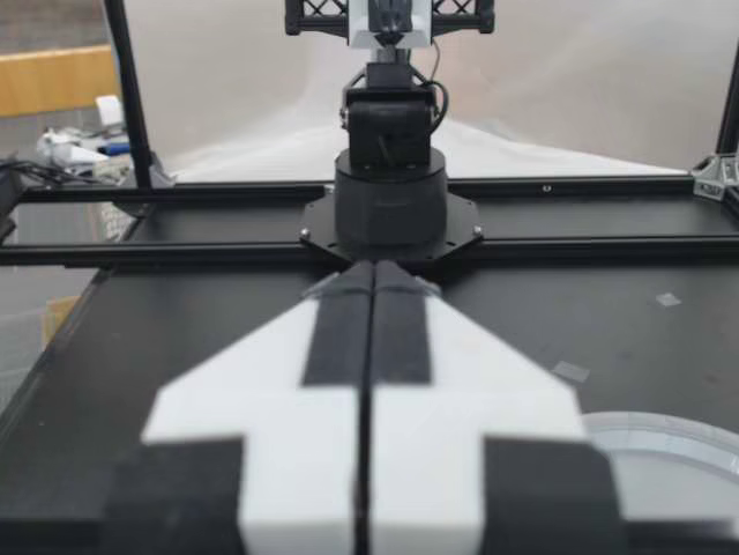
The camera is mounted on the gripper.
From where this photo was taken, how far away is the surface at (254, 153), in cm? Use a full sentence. The surface at (254, 153) sits 114.9 cm from the camera.
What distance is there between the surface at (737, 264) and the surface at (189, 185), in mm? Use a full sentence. The distance separating the surface at (737, 264) and the surface at (189, 185) is roughly 700 mm.
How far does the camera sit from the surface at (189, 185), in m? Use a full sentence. From the viewpoint of this photo, the surface at (189, 185) is 1.031 m away.
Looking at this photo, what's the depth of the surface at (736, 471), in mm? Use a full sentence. Measured from the camera, the surface at (736, 471) is 520 mm away.
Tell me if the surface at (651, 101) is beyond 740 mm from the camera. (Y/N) Y
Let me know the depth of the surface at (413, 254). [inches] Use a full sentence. Seen from the camera, the surface at (413, 254) lies at a depth of 31.5 in.
